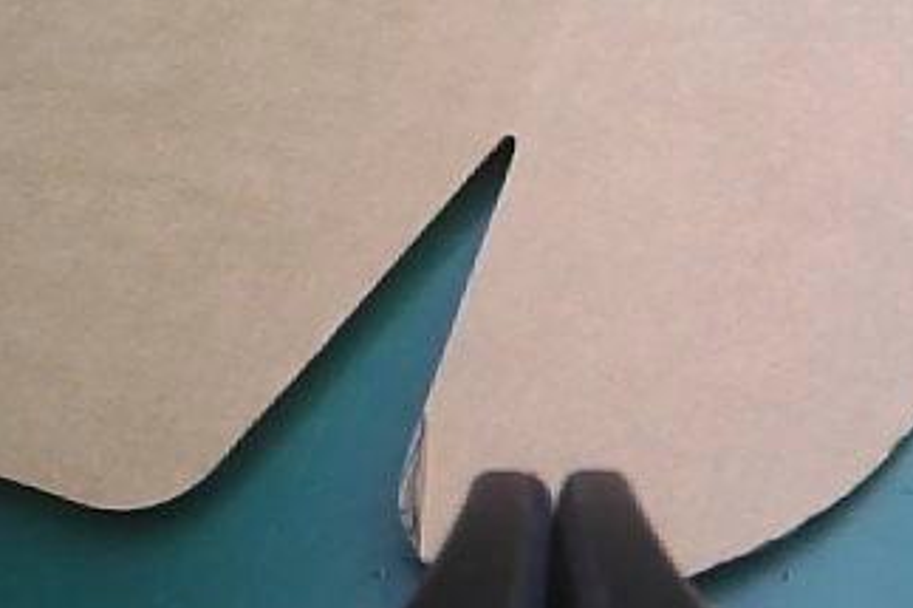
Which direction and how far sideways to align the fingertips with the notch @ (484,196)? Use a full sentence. The left/right gap between the gripper fingers and the notch @ (484,196) measures 1.2 cm left.
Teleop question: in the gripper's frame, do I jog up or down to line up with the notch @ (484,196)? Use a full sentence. In the tool frame, pointing straight at the notch @ (484,196) requires the gripper to move down.
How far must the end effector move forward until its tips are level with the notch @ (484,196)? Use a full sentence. In the gripper's forward direction, the gap from the tips to the notch @ (484,196) measures 16.7 cm.
